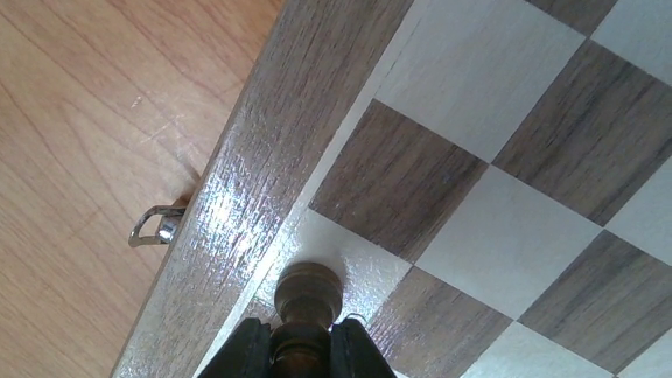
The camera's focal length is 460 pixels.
Input: The small metal latch relative to the end effector axis, up/down, as seen from the wrist camera?
Output: Up by 7 mm.
Input: if the hand moves 90 mm straight ahead, does it still fall short of the small metal latch
Output: No.
Input: left or right for the small metal latch
Output: Left.
